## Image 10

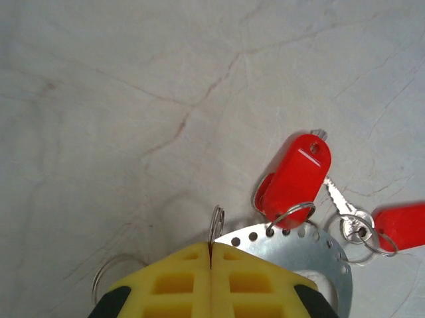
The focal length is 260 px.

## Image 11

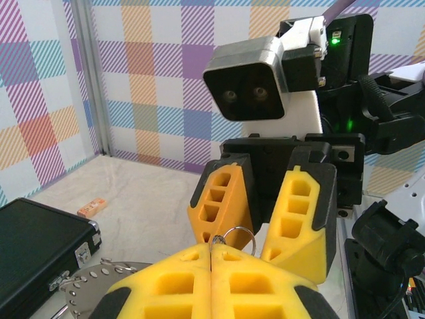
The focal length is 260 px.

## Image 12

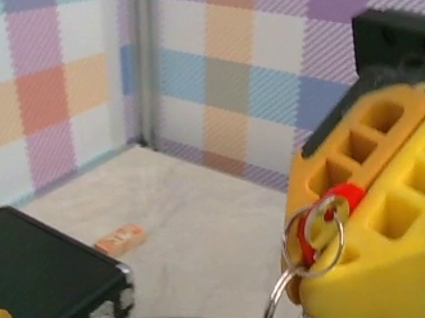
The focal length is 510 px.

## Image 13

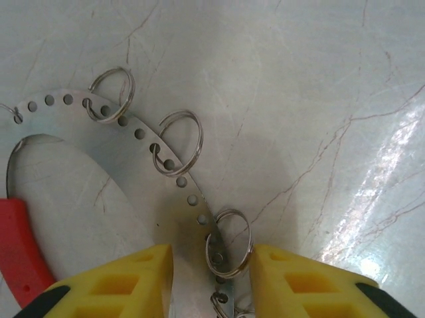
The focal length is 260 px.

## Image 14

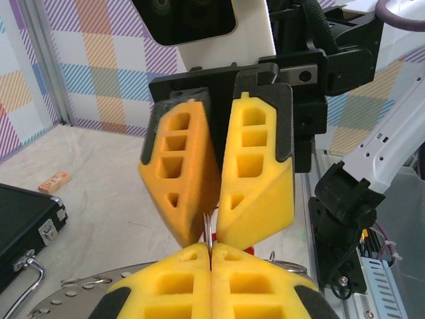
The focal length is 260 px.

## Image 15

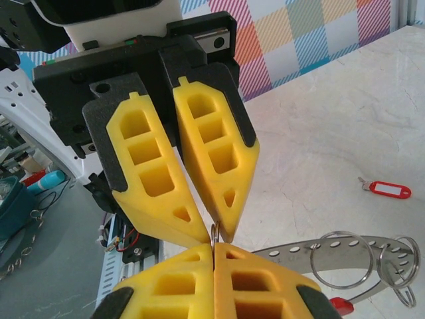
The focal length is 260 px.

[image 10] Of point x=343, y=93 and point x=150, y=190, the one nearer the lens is point x=150, y=190.
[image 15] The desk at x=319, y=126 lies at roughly 0.519 meters from the camera.
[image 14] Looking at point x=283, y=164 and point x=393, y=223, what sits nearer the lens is point x=283, y=164.
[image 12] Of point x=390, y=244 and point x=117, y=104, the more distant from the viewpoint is point x=117, y=104.
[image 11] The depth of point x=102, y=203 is 0.603 meters.
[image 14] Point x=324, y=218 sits 0.442 meters from the camera.
